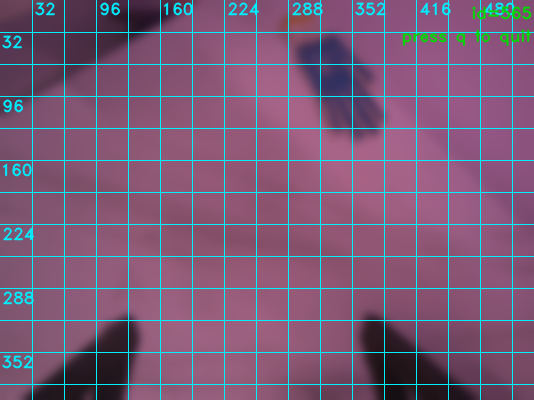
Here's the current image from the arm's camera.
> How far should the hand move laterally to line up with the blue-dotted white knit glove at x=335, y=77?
133 mm to the right
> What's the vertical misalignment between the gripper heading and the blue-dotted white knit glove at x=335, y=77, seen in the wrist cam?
87 mm up
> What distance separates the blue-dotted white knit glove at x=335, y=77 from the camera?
371 mm
